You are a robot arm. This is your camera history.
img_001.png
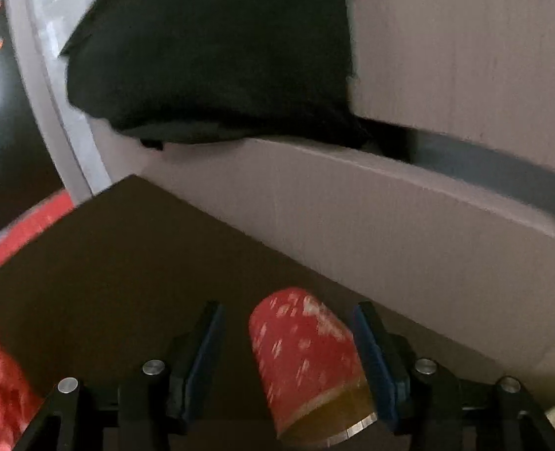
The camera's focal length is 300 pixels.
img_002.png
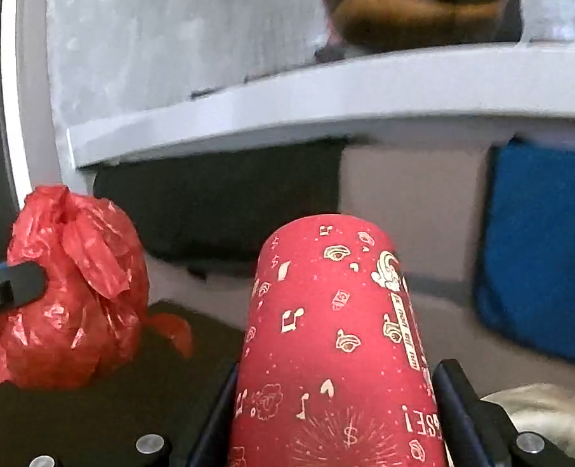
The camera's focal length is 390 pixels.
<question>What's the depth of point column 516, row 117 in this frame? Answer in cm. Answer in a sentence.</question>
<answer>From the look of it, point column 516, row 117 is 27.6 centimetres from the camera.</answer>
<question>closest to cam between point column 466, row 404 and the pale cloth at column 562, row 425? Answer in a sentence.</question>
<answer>Looking at point column 466, row 404 and the pale cloth at column 562, row 425, what sits nearer the lens is point column 466, row 404.</answer>
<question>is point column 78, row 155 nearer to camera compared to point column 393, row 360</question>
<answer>No.</answer>
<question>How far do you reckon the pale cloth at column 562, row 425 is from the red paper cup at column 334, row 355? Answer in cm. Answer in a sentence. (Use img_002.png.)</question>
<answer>A string stretched from the pale cloth at column 562, row 425 to the red paper cup at column 334, row 355 would measure 34.0 centimetres.</answer>
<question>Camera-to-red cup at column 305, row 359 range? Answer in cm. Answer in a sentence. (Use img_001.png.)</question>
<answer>From the lens, the red cup at column 305, row 359 is about 13.7 centimetres away.</answer>
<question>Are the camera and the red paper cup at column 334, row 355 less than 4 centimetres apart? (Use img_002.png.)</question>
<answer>No.</answer>
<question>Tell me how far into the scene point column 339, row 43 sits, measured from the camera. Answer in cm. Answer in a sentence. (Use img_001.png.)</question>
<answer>The picture puts point column 339, row 43 at a depth of 11.9 centimetres.</answer>
